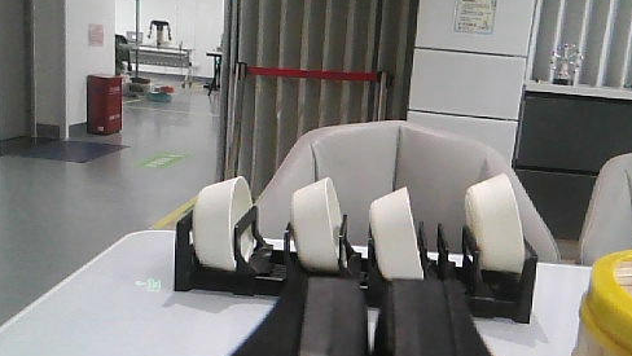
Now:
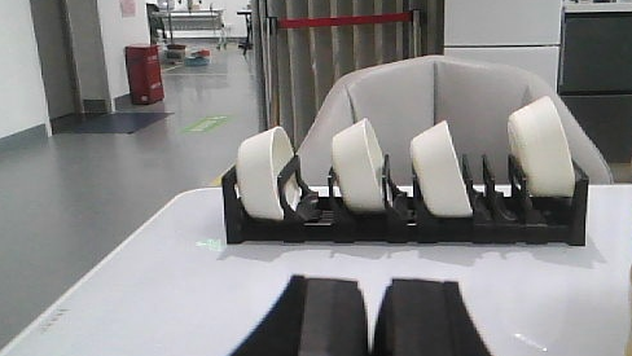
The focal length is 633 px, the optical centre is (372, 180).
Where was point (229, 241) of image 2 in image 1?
[177, 288]
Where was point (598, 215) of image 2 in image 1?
[545, 294]
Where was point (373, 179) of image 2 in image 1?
[330, 238]
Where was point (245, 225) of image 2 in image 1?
[194, 273]
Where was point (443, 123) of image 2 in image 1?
[403, 189]
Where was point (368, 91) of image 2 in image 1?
[332, 149]
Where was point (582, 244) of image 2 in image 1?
[526, 321]
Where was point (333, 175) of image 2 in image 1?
[290, 230]
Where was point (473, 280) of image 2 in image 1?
hidden
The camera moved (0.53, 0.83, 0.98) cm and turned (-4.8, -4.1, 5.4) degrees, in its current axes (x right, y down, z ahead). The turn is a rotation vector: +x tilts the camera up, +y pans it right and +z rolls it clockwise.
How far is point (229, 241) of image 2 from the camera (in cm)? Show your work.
Match in image 1: (177, 288)
Lens distortion: small
With the camera's turn undone = (177, 288) rotated by (4.8, 4.1, -5.4) degrees = (236, 248)
Disparity in x = 236 - 229 = 7 px, too small to triangulate
Estimated depth: about 72.4 cm
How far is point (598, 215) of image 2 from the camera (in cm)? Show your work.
Match in image 1: (545, 294)
Lens distortion: small
With the camera's turn undone = (545, 294) rotated by (4.8, 4.1, -5.4) degrees = (600, 223)
Disparity in y = 223 - 215 = 8 px, too small to triangulate
Estimated depth: about 78.6 cm
